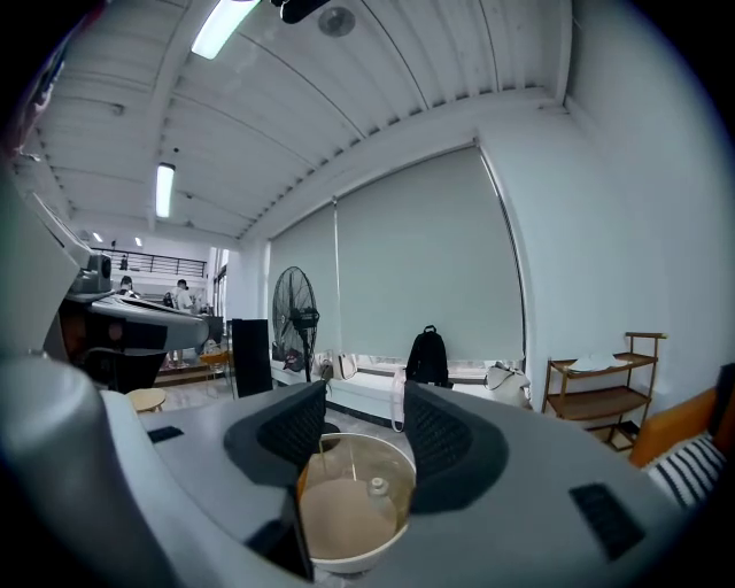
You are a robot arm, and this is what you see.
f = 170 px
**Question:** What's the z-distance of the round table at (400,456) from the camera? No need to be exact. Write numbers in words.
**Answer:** fifty-three centimetres

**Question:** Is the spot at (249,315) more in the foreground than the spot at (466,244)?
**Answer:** nope

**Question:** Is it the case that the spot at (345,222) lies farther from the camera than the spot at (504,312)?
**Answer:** yep

